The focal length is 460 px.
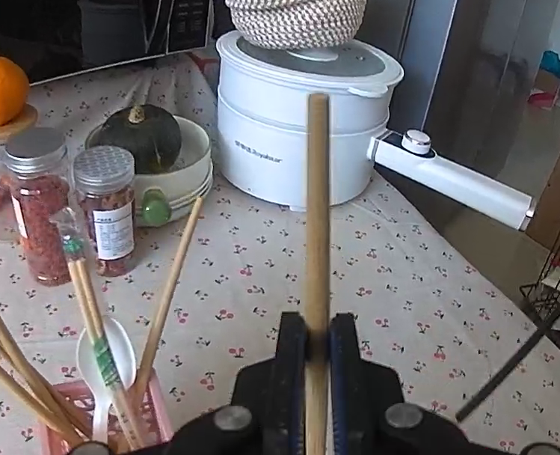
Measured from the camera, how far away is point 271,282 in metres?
0.48

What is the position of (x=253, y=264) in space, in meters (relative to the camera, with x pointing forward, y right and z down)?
(0.495, -0.028, 0.040)

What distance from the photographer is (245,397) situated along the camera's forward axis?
8.8cm

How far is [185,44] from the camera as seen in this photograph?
66.1cm

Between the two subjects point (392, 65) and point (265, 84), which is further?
point (392, 65)

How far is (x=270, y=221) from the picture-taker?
1.841 feet

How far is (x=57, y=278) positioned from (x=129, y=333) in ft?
0.33

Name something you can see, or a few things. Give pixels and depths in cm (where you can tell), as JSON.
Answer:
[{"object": "bowl", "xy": [188, 178], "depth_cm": 49.4}, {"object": "cherry-print tablecloth", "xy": [410, 281], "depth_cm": 50.3}, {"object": "pink holder", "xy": [153, 411], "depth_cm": 24.6}, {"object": "white spoon", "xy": [122, 345], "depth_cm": 23.4}, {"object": "wooden chopstick", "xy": [317, 206], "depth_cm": 13.9}, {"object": "white electric pot", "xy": [299, 131]}]

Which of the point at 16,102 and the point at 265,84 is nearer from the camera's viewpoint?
the point at 16,102

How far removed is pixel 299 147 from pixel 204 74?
0.38 metres

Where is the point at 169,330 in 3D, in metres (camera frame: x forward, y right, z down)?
(0.407, -0.102, 0.094)

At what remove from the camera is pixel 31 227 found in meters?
0.38

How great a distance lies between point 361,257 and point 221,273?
0.16 metres

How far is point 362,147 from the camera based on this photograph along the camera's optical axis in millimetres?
541

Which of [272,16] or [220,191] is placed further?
[220,191]

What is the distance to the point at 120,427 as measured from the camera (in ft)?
0.78

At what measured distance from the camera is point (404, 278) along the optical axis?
507 mm

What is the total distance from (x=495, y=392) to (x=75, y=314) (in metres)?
0.40
